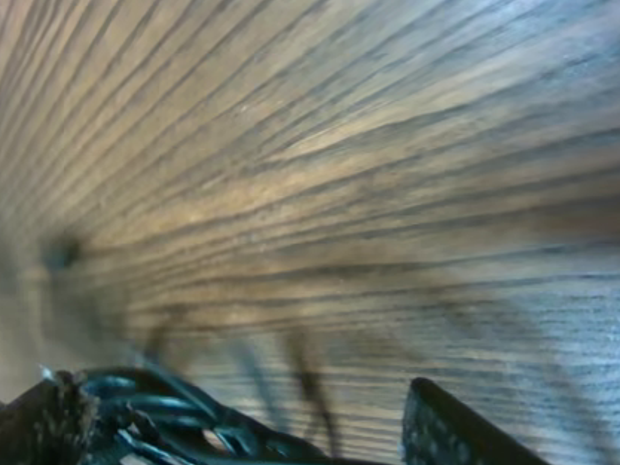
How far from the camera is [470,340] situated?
0.132 meters

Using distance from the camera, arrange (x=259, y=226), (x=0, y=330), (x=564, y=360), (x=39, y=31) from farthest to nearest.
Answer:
(x=0, y=330) → (x=39, y=31) → (x=259, y=226) → (x=564, y=360)

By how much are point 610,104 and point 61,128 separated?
188mm

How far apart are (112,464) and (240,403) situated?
0.260ft

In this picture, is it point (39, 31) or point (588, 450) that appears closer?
point (588, 450)

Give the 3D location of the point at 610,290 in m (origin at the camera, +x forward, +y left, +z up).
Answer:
(0.110, -0.063, -0.012)

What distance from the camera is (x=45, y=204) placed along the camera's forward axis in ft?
0.735

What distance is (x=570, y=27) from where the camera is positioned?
9.4 cm

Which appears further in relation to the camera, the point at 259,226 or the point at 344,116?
the point at 259,226

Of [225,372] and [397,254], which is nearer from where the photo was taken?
[397,254]

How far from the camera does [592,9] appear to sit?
0.092 meters

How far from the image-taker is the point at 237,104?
140 millimetres

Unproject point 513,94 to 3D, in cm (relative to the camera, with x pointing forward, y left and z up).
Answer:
(10.3, -4.1, 2.8)

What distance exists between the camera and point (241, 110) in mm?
140

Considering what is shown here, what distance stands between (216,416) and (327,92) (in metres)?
0.139

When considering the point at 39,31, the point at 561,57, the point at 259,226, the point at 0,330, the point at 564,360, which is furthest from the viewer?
the point at 0,330

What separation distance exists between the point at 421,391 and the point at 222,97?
0.320ft

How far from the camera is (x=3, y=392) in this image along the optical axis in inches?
15.56

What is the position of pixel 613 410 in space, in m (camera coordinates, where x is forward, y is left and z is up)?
(0.120, -0.069, -0.041)

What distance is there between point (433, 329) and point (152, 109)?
0.113m

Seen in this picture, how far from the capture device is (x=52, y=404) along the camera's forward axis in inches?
2.99

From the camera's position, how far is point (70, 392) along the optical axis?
8.2 cm

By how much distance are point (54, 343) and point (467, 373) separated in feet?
0.835
